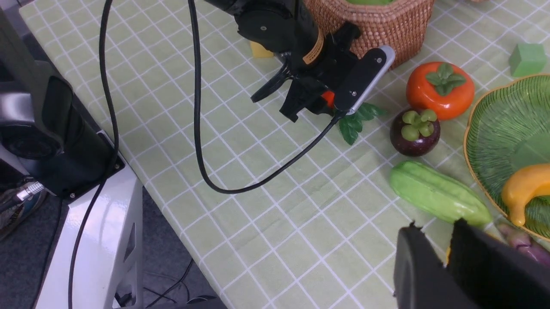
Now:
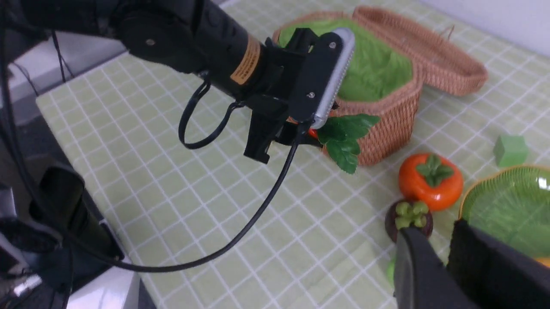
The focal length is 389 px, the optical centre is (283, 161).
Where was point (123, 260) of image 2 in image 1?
[124, 168]
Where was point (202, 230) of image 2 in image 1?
[202, 140]
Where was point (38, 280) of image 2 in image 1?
[39, 186]
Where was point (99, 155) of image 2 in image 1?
[91, 66]
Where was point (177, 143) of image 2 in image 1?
[172, 54]
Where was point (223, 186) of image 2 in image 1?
[222, 98]
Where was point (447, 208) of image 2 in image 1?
[456, 118]
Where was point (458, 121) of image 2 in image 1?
[473, 31]
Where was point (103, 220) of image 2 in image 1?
[100, 131]
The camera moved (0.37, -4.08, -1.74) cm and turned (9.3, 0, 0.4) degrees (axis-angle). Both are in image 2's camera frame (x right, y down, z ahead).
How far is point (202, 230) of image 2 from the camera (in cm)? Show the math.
Match in image 1: (202, 140)
Lens distortion: small
Without the rotation = (202, 140) rotated by (-9.3, 0, -0.4) degrees = (202, 204)
Shift in y = 204 - 230 = -26 px
Pixels from centre = 204 - 161 = 43 px
Depth = (focal length * move down - pixels from centre * move ahead) / shift = (389 * (-4.08) - 43 * (-1.74)) / (-26) = (-1587.12 - (-74.82)) / (-26) = -1512.3 / (-26) = 58.2 cm
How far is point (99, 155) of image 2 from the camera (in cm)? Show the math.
Match in image 1: (91, 66)
Lens distortion: small
Without the rotation = (91, 66) rotated by (-9.3, 0, -0.4) degrees = (95, 132)
Shift in y = 132 - 155 = -23 px
Pixels from centre = 132 - 161 = -29 px
Depth = (focal length * move down - pixels from centre * move ahead) / shift = (389 * (-4.08) - (-29) * (-1.74)) / (-23) = (-1587.12 - 50.46) / (-23) = -1637.58 / (-23) = 71.2 cm
